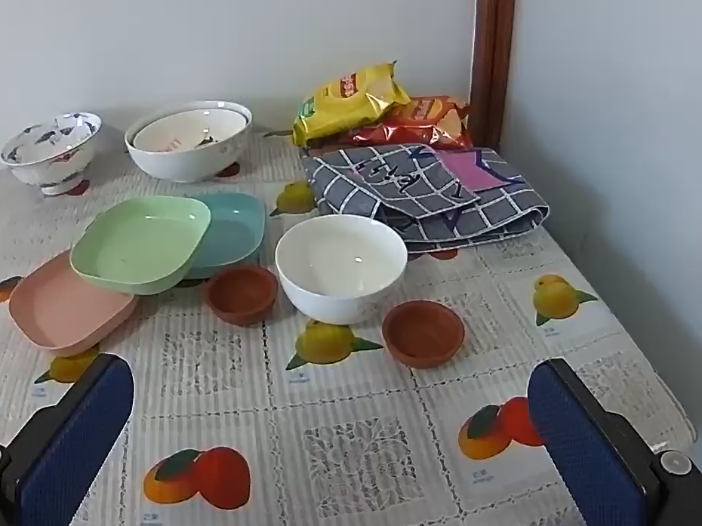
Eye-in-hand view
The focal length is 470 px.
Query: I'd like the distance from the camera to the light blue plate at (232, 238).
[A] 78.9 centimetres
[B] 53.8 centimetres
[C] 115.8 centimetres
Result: B
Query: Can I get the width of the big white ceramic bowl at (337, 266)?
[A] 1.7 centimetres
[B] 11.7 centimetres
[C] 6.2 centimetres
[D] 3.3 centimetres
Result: B
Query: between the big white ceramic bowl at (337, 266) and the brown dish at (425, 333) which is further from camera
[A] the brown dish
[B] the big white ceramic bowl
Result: B
